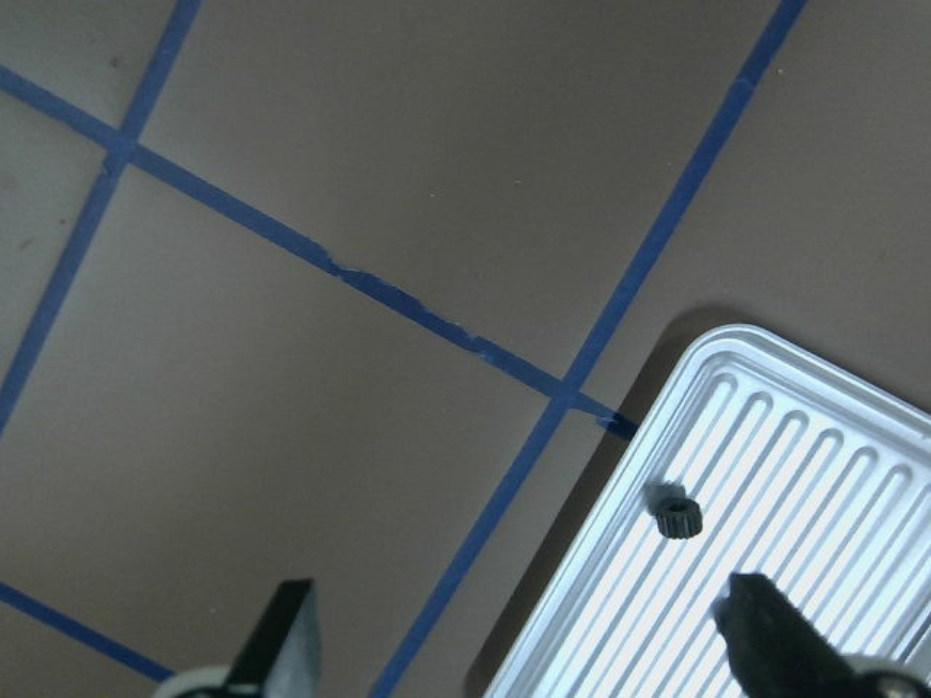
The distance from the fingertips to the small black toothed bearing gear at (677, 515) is 181 millimeters.
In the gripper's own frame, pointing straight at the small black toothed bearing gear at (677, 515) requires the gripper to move down.
